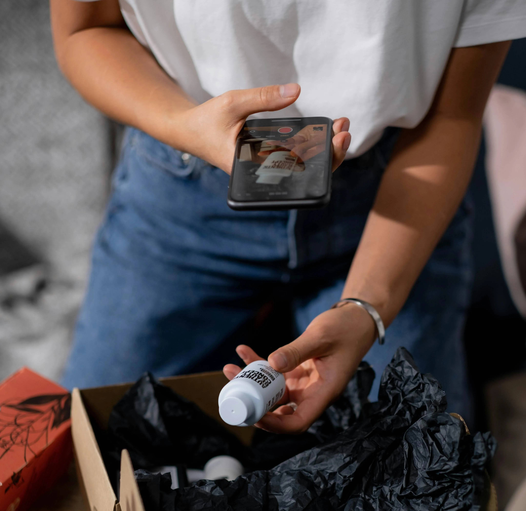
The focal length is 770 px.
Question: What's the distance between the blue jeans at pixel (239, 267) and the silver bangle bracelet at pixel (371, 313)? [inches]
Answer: 6.8 in.

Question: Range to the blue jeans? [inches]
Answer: 30.5 in.

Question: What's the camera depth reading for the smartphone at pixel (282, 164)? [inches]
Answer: 21.9 in.

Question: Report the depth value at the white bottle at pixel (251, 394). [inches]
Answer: 21.1 in.

